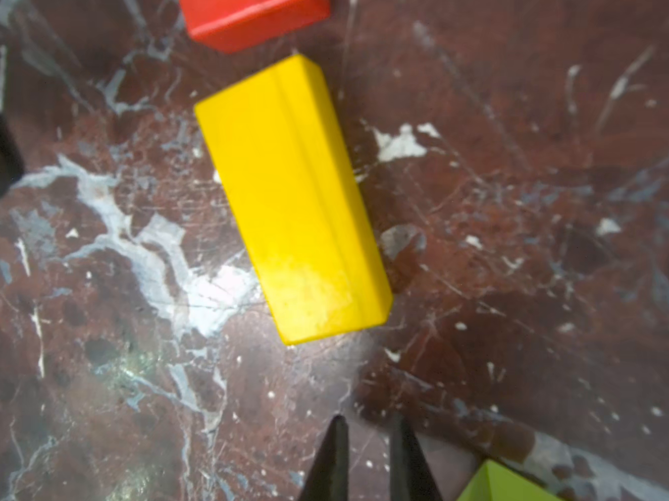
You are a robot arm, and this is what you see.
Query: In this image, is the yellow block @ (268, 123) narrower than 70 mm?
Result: Yes.
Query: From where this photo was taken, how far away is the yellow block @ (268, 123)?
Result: Approx. 3.0 in.
